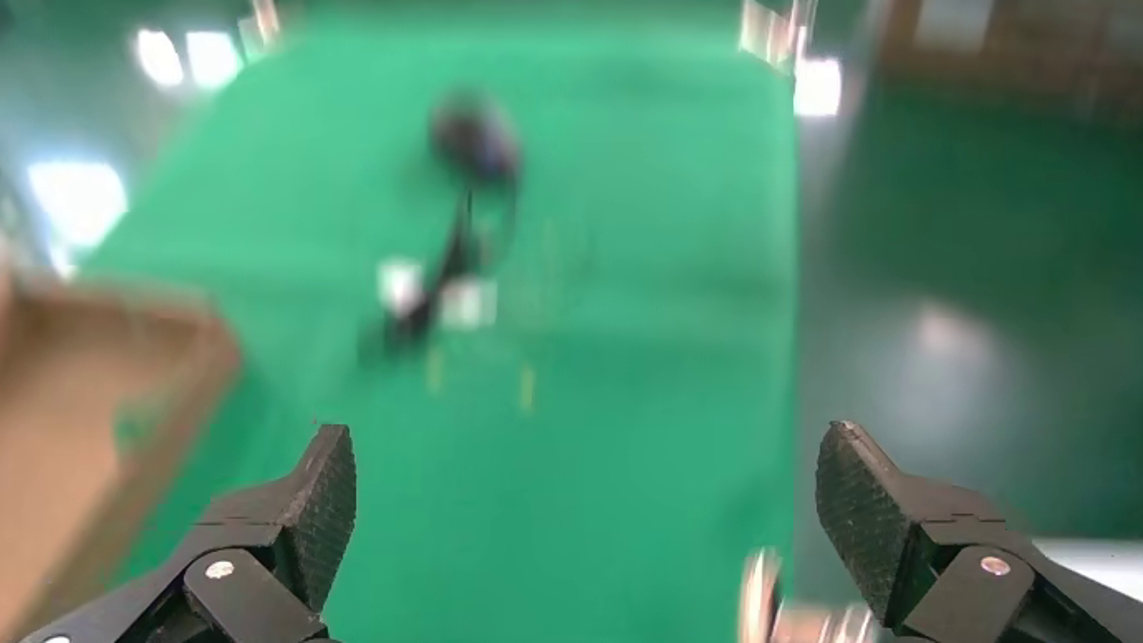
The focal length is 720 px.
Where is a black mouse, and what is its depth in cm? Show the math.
Position in the image: (471, 131)
Endpoints: (431, 140), (516, 140)
Apparent size = 516 - 431 = 85 px
Physical size: about 7.3 cm
Distance = focal length * physical size / apparent size = 720 * 7.3 / 85 = 61.8 cm
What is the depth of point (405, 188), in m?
0.630
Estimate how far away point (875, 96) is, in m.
1.852
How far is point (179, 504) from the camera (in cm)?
46.4
